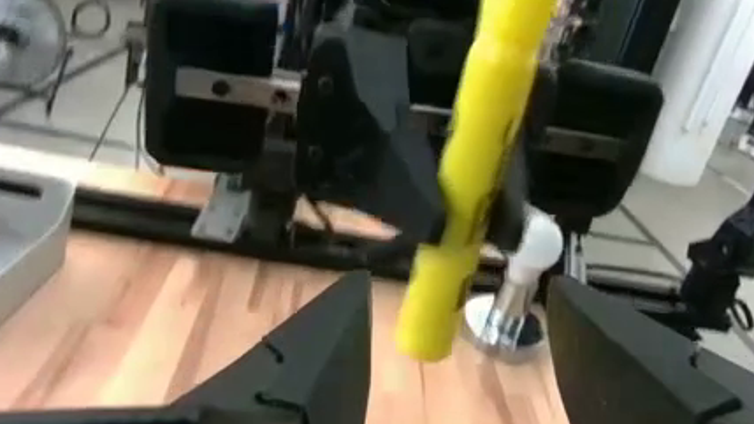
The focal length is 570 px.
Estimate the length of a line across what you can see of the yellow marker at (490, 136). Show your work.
Physical size ≈ 1.5 cm
Edges: (452, 125), (512, 143)
Size in pixels = √((512 - 452)² + (143 - 125)²) = 63 px
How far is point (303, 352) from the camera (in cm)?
7.3
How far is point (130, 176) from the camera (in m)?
0.76
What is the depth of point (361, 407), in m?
0.09
